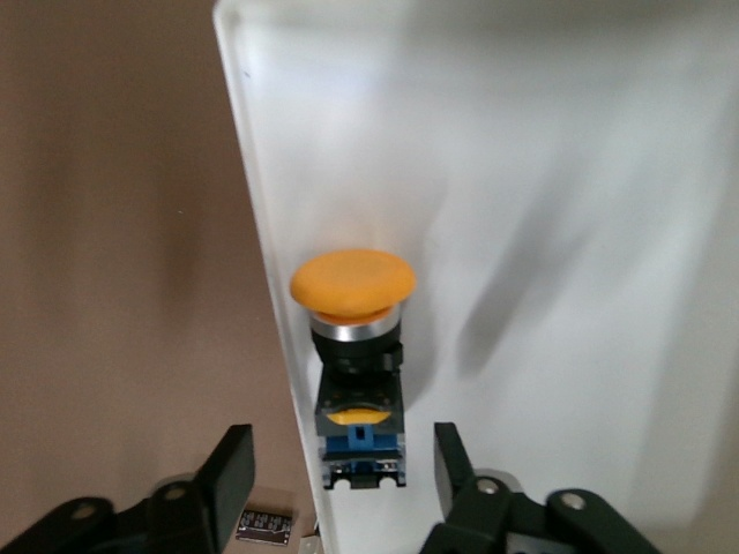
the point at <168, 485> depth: 11.3 centimetres
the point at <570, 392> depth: 19.6 centimetres
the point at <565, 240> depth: 16.6 centimetres
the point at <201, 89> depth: 17.2 centimetres
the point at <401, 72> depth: 14.3 centimetres
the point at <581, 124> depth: 14.8 centimetres
